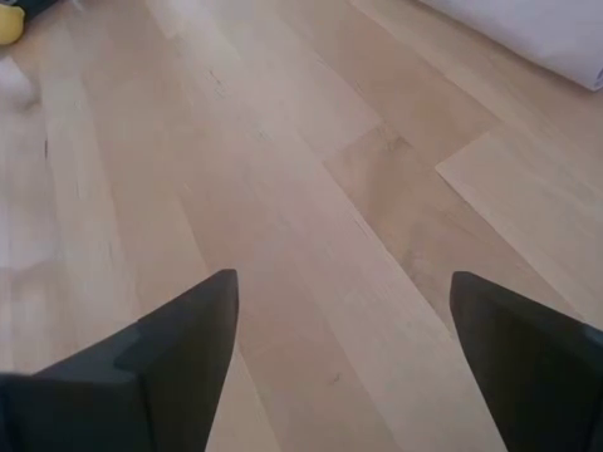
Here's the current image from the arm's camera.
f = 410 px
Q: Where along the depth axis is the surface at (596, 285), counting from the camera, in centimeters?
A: 17.0 cm
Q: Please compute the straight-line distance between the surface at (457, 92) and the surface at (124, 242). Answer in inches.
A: 9.4 in
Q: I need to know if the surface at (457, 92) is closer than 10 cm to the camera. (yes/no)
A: no
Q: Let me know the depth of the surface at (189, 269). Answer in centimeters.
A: 25.2 cm
